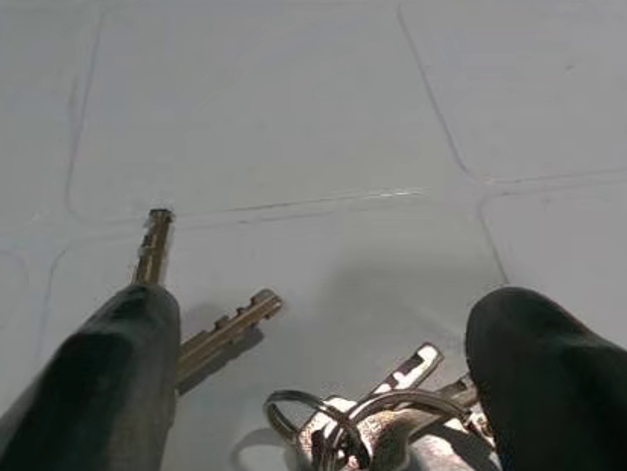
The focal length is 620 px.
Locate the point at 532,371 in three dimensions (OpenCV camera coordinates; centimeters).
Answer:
(2.8, 1.8, 8.0)

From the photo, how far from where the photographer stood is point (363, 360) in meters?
0.13

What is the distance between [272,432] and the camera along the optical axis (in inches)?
4.42

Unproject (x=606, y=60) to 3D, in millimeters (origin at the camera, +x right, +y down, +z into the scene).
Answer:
(107, -64, 239)

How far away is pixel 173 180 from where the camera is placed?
0.520 feet

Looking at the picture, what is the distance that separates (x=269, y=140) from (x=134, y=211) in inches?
1.83

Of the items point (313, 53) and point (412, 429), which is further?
point (313, 53)

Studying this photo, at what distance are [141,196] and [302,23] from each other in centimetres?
10.8

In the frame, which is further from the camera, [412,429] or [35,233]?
[35,233]

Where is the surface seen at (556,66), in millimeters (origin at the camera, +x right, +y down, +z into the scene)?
(86, -60, 230)

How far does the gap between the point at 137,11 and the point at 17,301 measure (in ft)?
0.43

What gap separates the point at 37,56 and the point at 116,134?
0.154 feet

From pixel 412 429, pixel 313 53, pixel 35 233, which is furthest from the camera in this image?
pixel 313 53

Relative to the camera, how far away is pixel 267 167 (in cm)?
16.7

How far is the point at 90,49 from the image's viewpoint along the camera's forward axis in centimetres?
19.7

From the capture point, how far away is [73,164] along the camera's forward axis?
15.7cm

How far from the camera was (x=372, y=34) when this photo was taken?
9.03 inches

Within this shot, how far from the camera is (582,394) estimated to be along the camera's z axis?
7.1 centimetres

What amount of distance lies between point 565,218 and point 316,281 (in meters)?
0.07

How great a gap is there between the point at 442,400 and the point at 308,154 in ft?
0.27

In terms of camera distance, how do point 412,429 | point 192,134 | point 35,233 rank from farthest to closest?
point 192,134 > point 35,233 > point 412,429

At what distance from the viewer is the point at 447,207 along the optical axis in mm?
166

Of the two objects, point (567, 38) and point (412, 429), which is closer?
point (412, 429)
